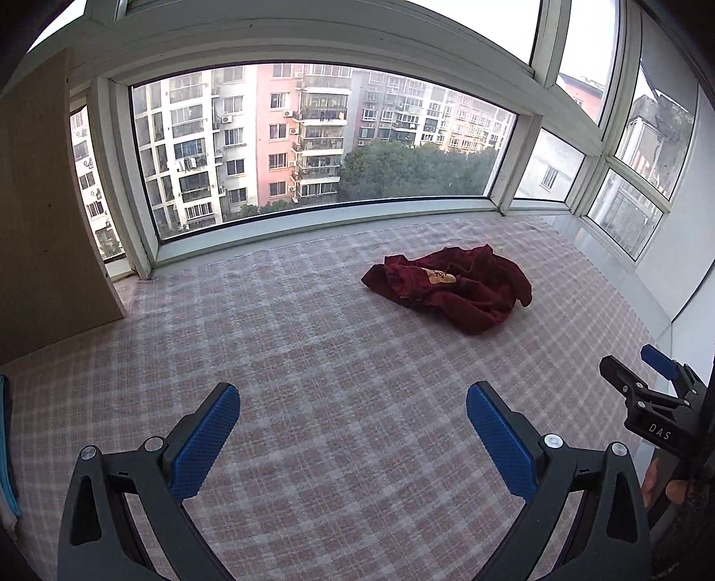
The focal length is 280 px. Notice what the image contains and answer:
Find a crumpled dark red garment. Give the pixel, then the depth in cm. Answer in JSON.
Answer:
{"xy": [452, 288], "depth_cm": 39.0}

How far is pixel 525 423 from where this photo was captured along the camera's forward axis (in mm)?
72

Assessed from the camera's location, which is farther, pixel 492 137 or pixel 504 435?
pixel 492 137

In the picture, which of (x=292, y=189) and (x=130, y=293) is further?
(x=292, y=189)

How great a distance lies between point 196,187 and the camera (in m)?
0.369

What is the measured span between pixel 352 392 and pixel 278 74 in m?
0.453

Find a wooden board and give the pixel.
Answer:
(40, 210)

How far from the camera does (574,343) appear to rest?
388 mm

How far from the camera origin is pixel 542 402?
301mm

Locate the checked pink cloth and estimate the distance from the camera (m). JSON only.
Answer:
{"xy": [322, 358], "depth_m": 0.317}

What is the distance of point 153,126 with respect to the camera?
0.256 meters

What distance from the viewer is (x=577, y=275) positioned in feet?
1.823

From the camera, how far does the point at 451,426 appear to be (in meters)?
0.274

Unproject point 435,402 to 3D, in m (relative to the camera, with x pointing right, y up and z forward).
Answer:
(0.093, -0.116, 0.293)

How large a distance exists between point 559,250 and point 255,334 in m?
0.814

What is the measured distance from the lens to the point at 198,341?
0.999 ft

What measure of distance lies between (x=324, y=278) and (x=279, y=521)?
327 mm

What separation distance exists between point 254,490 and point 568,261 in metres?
0.856

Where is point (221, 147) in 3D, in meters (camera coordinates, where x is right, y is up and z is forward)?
(-0.209, 0.242, 0.343)

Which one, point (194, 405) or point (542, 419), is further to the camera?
point (542, 419)
